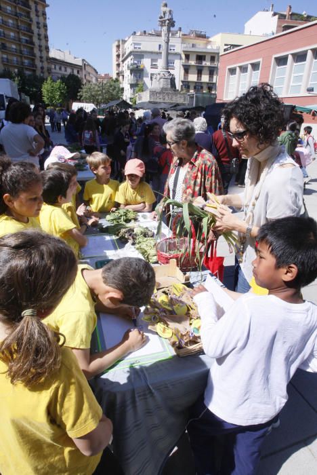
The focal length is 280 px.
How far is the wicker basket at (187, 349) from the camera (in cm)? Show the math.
Opposite edges: (175, 353), (202, 347)
Actual size: about 15.6 cm
Size in the image = sqrt((202 - 175)^2 + (353 - 347)^2) = 28 px
Distance from the camera = focal length * actual size / size in the image = 280 * 15.6 / 28 = 156.0 cm
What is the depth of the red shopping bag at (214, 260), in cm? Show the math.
Opposite edges: (215, 240), (214, 276)
Actual size: about 32.2 cm
Size in the image = sqrt((215 - 214)^2 + (276 - 240)^2) = 36 px
Distance from the camera = focal length * actual size / size in the image = 280 * 32.2 / 36 = 250.4 cm
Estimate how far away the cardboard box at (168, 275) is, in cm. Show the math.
Opposite edges: (155, 281), (187, 275)
Actual size: about 26.2 cm
Size in the image = sqrt((187 - 155)^2 + (281 - 275)^2) = 33 px
Distance from the camera = focal length * actual size / size in the image = 280 * 26.2 / 33 = 222.3 cm
